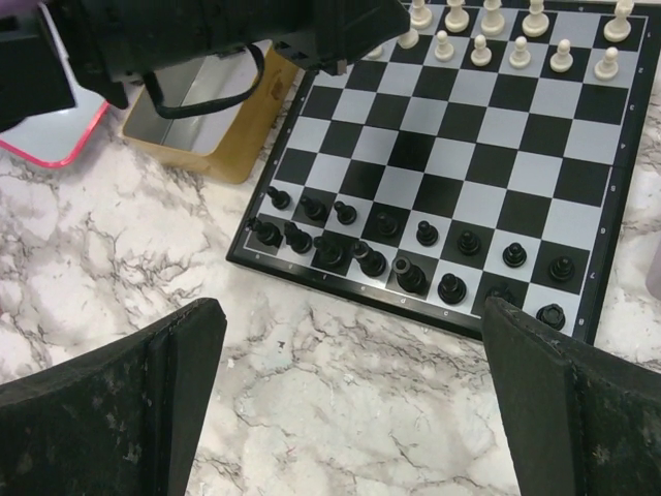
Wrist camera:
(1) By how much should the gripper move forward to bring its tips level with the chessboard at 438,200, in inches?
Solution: About 6.4in
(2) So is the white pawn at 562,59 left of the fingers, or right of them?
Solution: Right
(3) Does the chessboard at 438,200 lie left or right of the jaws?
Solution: Right
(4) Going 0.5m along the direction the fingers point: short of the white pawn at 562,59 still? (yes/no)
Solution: No
